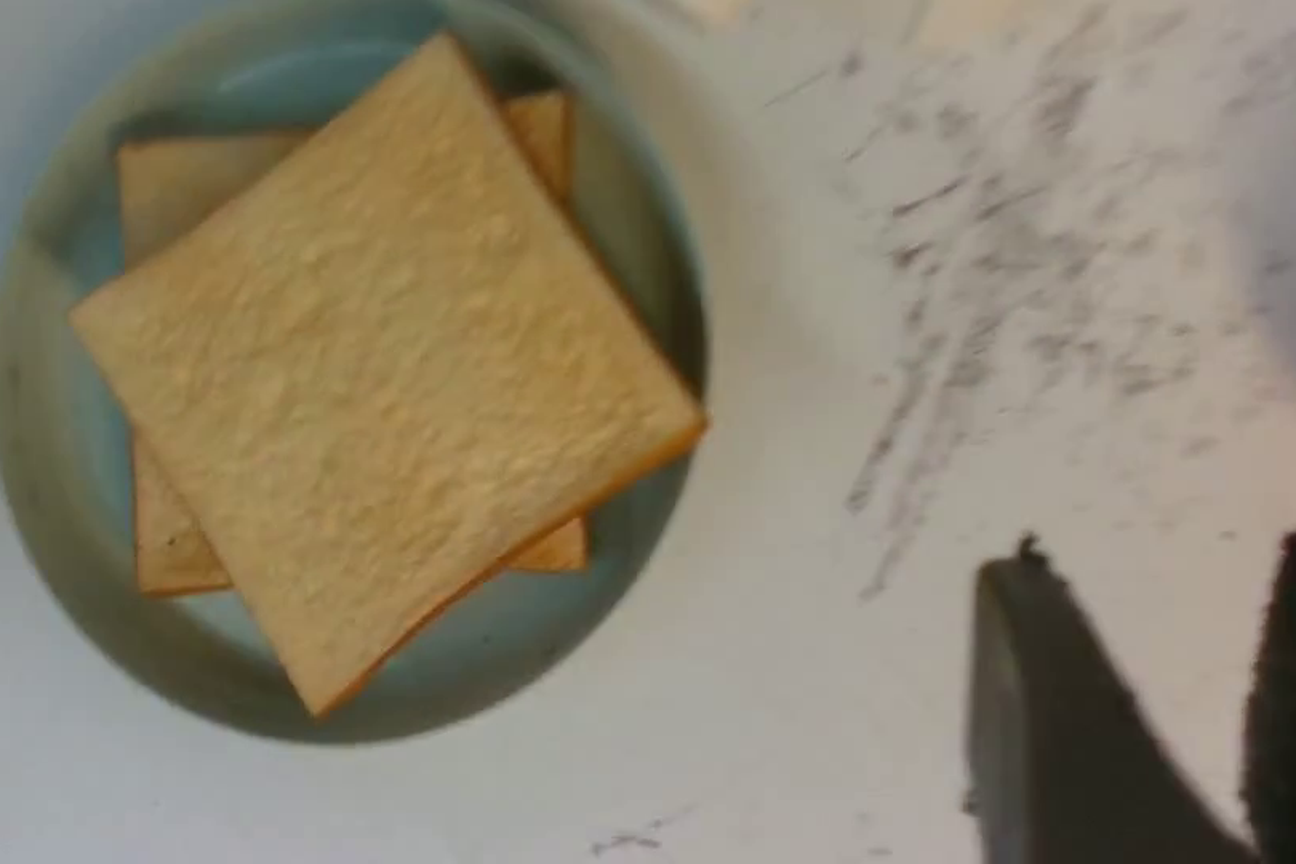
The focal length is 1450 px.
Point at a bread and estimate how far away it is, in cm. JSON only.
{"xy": [400, 389], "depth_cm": 33.5}
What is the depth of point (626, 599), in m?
0.370
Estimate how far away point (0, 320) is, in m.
0.372
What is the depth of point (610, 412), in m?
0.330
